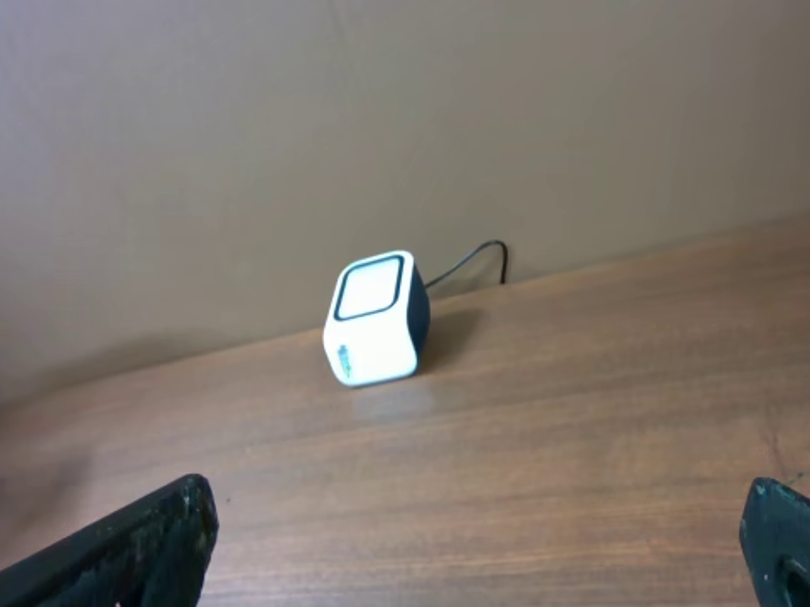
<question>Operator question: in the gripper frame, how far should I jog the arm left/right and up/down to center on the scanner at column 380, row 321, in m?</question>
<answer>left 0.095 metres, down 0.158 metres</answer>
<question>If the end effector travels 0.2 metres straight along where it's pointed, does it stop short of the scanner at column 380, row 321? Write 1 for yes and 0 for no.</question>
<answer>1</answer>
